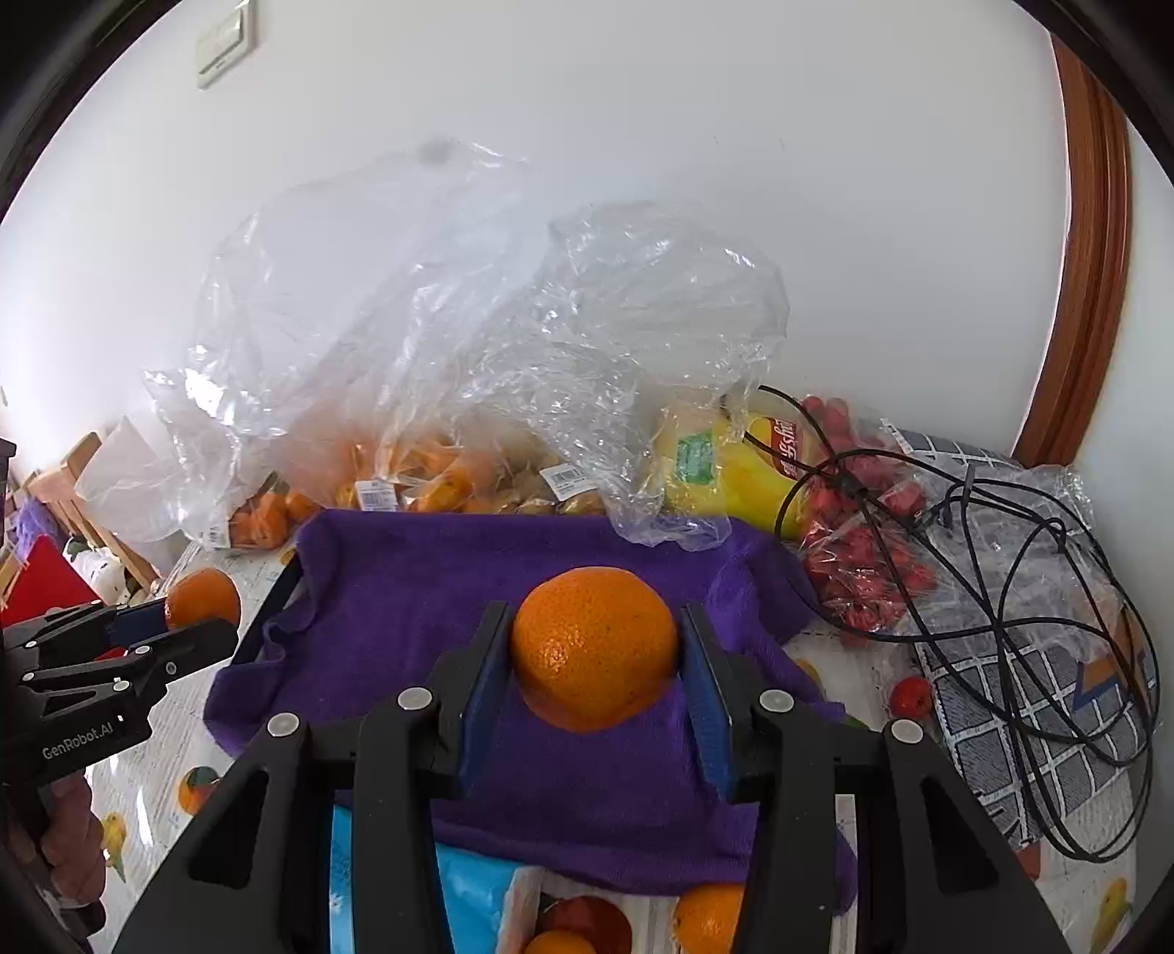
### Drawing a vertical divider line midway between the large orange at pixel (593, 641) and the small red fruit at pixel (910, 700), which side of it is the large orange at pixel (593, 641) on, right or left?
left

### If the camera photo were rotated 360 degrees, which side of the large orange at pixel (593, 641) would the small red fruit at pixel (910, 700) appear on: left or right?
right

